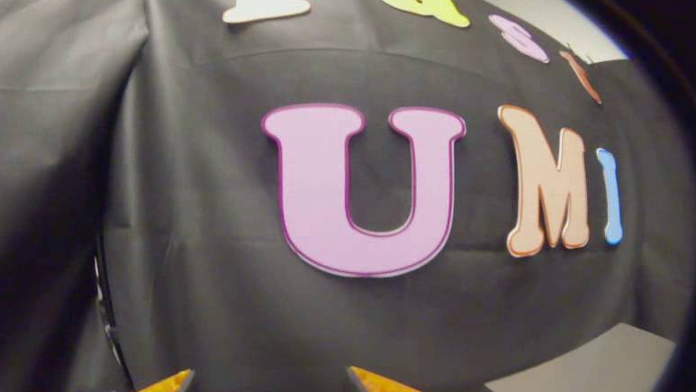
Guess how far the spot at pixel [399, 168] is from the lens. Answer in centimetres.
The spot at pixel [399, 168] sits about 45.6 cm away.
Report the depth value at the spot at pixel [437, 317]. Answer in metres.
Around 0.442 m.
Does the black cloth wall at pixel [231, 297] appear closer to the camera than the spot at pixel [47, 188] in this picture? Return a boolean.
False
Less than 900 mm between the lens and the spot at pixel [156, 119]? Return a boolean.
True
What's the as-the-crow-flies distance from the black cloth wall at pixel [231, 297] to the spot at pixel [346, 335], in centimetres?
About 19.5 cm, straight-line.
